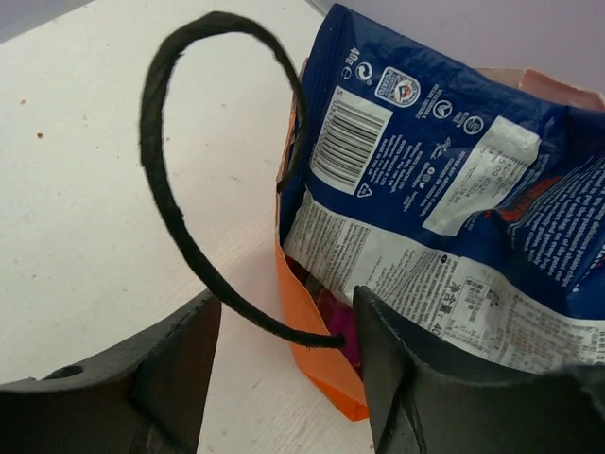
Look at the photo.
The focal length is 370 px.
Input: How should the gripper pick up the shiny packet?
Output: Gently, without crushing it
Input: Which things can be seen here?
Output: gripper fingers, black loop, blue packet, orange container, pale surface
Input: Who is nearer to the camera, pixel [208, 61] or the blue-and-white shiny foil chip packet located at [444, 180]?
Output: The blue-and-white shiny foil chip packet located at [444, 180].
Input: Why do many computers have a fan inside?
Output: The fan moves air over hot parts to keep them cool.
Input: Tell me how far into the scene pixel [97, 231] sits, measured from the camera.
Output: Roughly 0.344 metres.
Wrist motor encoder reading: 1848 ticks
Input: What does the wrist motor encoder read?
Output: 1848 ticks
Input: At what distance from the camera does pixel [396, 225] appear?
Output: Roughly 0.172 metres.
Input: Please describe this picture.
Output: A dark gripper with a thin black loop between its fingers is next to an orange container holding a blue packet, on a pale surface.
Input: Judging by depth only, is pixel [390, 94] nearer to the viewer than pixel [584, 20]? True or false?
Output: True.
